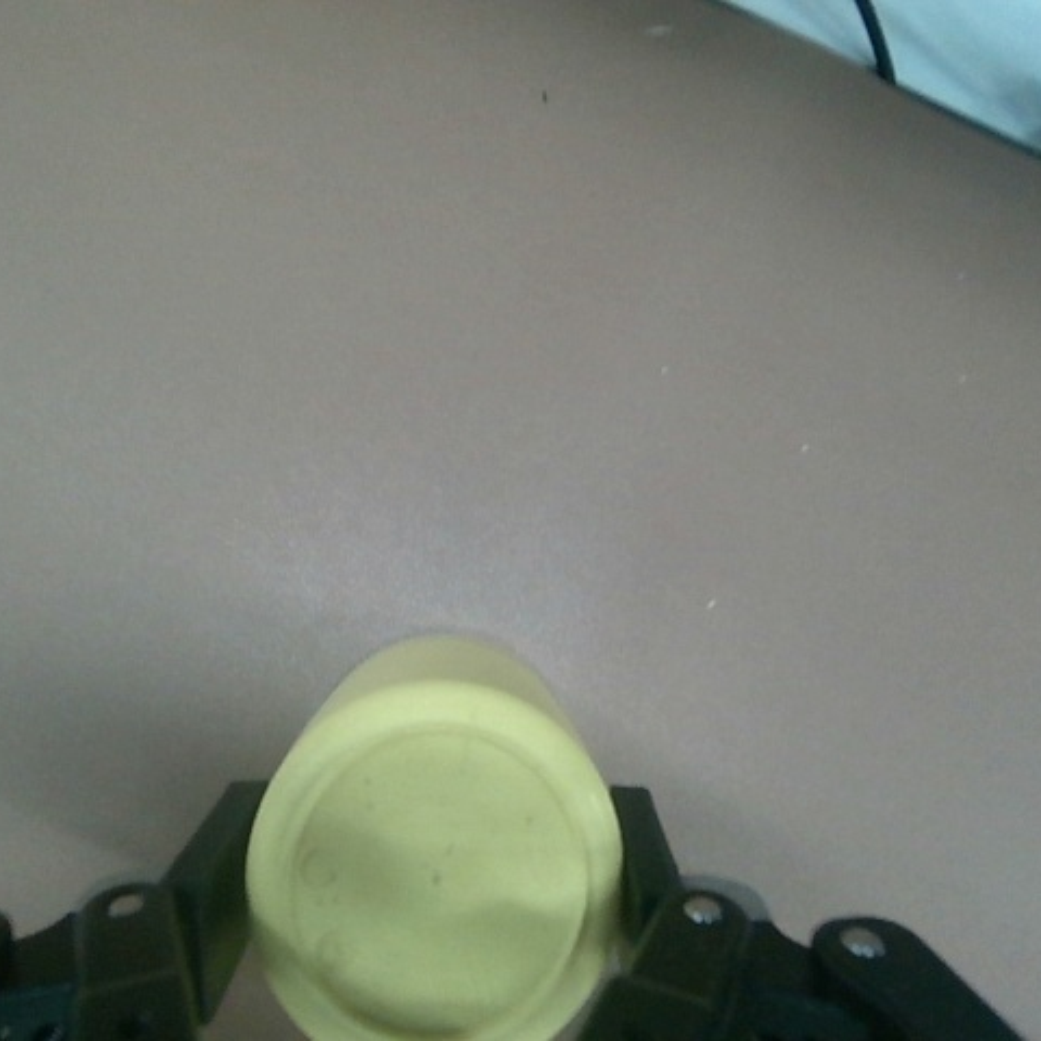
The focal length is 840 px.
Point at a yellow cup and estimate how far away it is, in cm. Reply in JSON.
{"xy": [434, 844], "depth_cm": 12.1}
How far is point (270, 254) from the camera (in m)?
0.232
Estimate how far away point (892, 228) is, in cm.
25.4
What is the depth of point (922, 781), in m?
0.219
